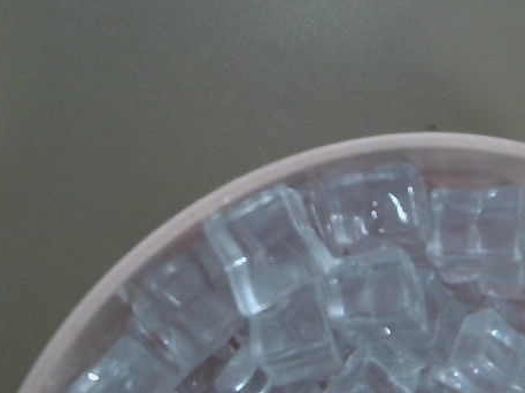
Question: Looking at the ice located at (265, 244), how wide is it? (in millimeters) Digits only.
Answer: 30

